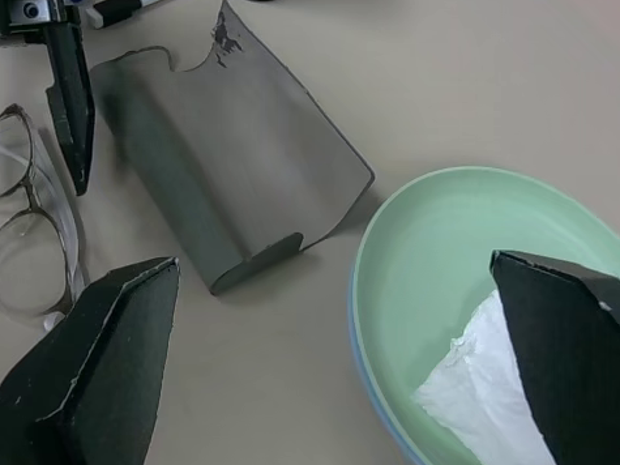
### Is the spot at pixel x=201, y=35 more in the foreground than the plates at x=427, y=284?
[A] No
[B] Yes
[A] No

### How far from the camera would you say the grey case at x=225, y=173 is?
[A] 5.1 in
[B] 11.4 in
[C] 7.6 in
[B] 11.4 in

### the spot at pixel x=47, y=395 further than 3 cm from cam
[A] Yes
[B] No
[A] Yes

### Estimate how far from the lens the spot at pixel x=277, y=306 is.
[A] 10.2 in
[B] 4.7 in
[A] 10.2 in

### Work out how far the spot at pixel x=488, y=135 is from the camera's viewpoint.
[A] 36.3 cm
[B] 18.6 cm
[A] 36.3 cm

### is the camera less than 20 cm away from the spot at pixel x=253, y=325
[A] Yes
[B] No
[B] No

